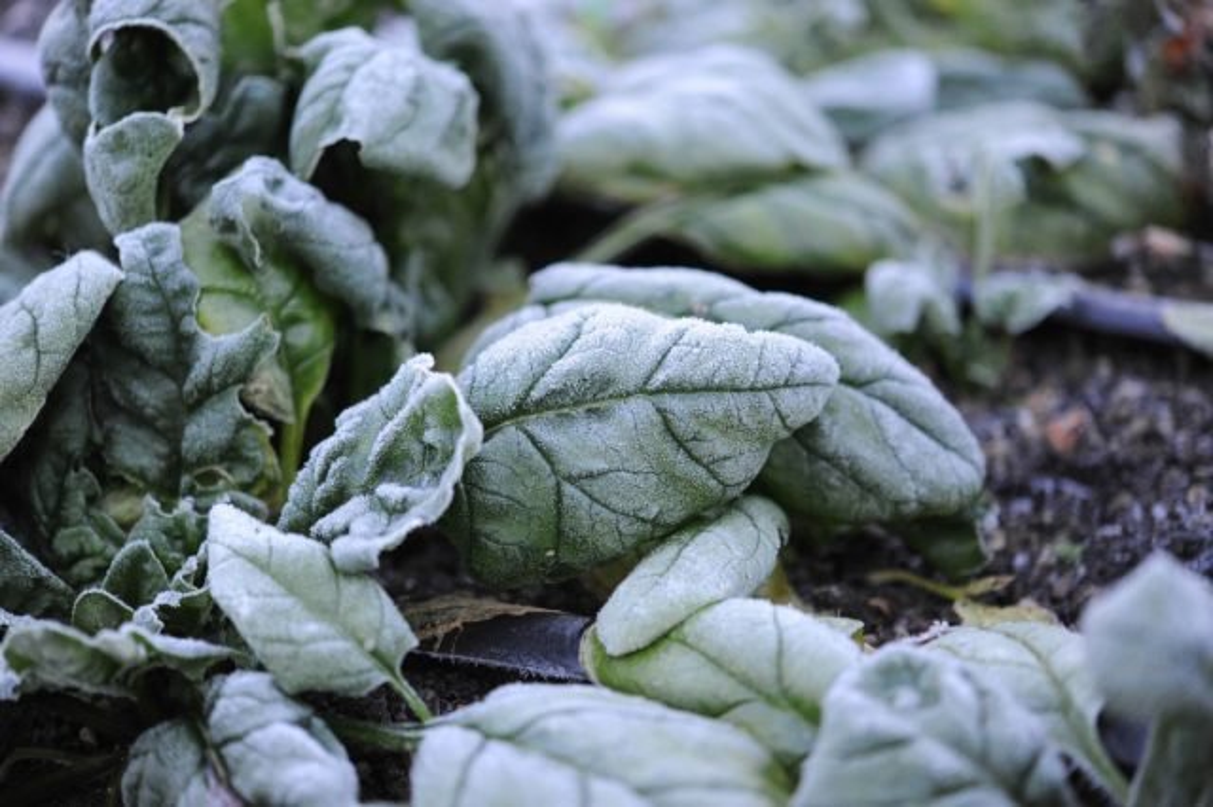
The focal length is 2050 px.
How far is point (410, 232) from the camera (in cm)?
54.4
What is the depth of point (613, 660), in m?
0.429
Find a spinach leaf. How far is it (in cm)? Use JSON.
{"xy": [851, 417], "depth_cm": 47.0}
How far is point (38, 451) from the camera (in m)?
0.474
